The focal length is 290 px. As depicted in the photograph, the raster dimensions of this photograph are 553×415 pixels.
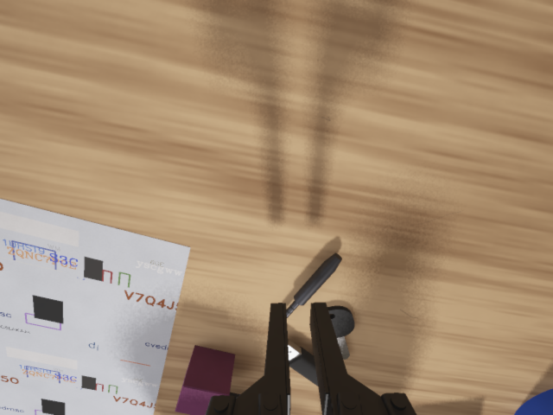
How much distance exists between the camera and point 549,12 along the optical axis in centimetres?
10.1

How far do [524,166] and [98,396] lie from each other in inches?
11.26

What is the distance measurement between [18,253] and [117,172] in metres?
0.07

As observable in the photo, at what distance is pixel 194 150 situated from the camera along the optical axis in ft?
0.40

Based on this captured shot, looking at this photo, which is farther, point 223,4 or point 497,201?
point 497,201

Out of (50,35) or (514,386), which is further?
(514,386)

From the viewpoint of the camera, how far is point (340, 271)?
15.2cm

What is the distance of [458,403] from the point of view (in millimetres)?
205

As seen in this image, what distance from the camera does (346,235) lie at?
142 millimetres

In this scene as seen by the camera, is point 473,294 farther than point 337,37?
Yes

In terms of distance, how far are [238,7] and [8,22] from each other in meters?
0.08

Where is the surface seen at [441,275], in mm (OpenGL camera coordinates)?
(87, -36, -153)

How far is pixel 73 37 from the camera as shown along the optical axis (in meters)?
0.10

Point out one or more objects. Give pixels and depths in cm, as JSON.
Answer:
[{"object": "key", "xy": [342, 326], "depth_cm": 16.6}, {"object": "cube", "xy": [205, 379], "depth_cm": 16.2}, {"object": "plug", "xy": [314, 282], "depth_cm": 14.7}]

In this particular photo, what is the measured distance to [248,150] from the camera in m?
0.12

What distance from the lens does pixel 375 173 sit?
127mm

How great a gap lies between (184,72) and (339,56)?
58 millimetres

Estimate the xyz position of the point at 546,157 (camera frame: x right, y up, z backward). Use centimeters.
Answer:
(11.5, 2.1, -12.4)
